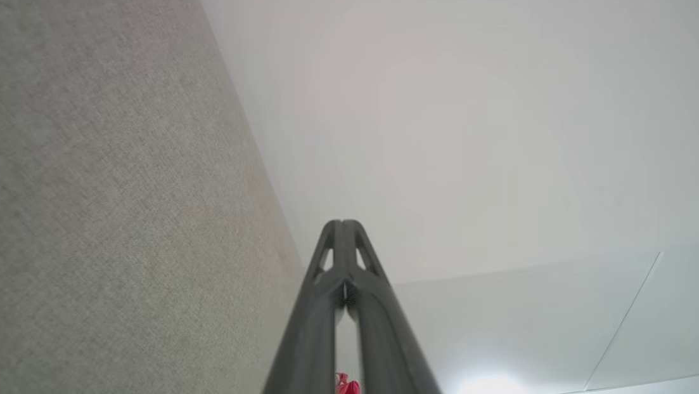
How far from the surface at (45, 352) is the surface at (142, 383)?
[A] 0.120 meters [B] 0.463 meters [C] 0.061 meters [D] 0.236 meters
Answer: [C] 0.061 meters
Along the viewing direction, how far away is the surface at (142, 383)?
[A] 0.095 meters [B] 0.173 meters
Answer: [B] 0.173 meters
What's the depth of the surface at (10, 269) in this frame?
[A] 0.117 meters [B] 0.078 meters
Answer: [A] 0.117 meters
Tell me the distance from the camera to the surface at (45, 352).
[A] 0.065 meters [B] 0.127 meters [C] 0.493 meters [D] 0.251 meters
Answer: [B] 0.127 meters
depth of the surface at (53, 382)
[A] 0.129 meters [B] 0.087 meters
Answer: [A] 0.129 meters
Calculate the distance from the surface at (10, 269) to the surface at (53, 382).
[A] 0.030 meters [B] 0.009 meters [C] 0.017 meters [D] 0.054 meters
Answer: [D] 0.054 meters
